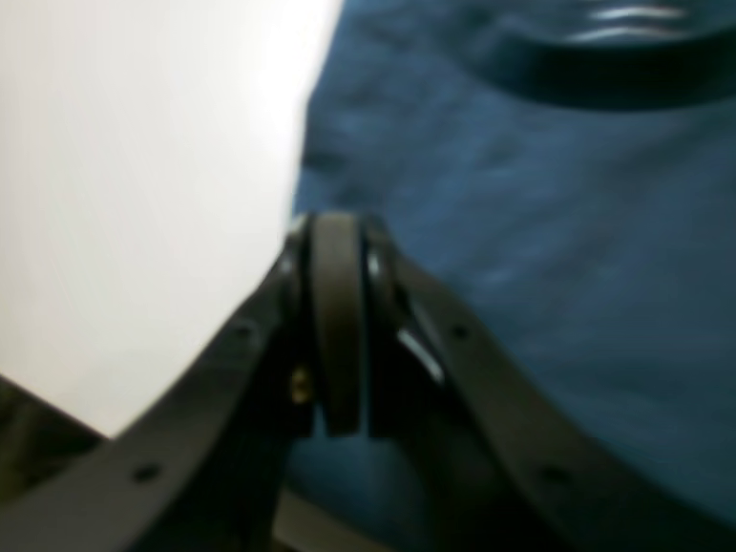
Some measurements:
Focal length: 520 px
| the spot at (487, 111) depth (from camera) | 19.7 centimetres |
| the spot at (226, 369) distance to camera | 7.3 centimetres |
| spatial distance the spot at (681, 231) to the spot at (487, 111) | 7.8 centimetres |
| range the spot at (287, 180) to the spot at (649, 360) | 14.2 centimetres |
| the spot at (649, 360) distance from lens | 15.7 centimetres |
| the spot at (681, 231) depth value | 16.5 centimetres |
